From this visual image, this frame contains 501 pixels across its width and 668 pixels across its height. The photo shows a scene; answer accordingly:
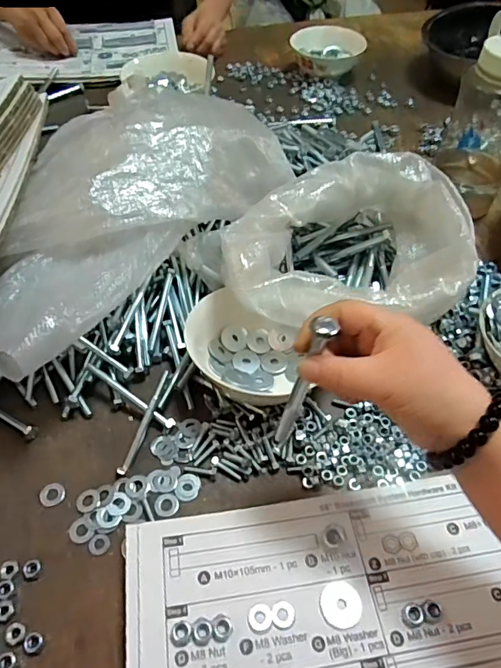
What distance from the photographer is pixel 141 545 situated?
0.356 m

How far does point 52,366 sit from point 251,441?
21.1cm

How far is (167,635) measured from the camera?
32.1 centimetres

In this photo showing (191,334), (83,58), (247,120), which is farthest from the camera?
(83,58)

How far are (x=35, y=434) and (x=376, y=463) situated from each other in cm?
30.7

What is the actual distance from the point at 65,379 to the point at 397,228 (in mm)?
379

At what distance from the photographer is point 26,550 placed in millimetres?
375

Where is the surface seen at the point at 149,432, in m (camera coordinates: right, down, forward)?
(-0.093, 0.090, 0.442)

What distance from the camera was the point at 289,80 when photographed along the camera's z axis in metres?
0.891

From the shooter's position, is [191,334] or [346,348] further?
[191,334]

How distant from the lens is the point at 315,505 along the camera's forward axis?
0.383 m

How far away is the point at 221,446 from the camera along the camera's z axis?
0.427m

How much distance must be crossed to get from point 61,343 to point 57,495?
5.14 inches

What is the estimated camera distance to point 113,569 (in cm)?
36.9

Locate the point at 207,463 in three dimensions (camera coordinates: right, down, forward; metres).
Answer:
(-0.038, 0.114, 0.421)

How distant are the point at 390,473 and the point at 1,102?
1.897 feet

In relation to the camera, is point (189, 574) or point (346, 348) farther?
point (189, 574)

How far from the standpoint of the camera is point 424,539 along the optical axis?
0.366 meters

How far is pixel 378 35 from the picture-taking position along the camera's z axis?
1014 millimetres

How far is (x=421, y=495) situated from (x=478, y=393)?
0.159 meters

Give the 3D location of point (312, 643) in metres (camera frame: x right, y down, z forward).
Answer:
(0.042, 0.208, 0.323)

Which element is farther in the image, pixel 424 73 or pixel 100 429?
pixel 424 73

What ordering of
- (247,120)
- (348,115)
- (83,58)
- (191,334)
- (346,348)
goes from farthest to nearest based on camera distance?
(83,58), (348,115), (247,120), (191,334), (346,348)
